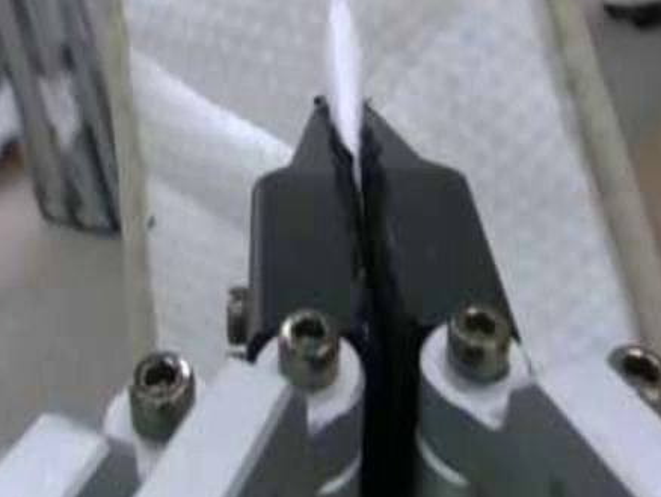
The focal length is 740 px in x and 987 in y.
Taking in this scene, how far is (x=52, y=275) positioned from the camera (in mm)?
1955

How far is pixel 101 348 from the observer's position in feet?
4.887

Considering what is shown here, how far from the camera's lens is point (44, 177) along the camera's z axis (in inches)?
88.32

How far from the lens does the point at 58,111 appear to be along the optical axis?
201.3cm

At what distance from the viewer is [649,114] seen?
1.463 meters

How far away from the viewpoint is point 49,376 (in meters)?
1.447

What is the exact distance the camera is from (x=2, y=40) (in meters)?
2.115

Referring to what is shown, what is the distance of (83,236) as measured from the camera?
84.35 inches
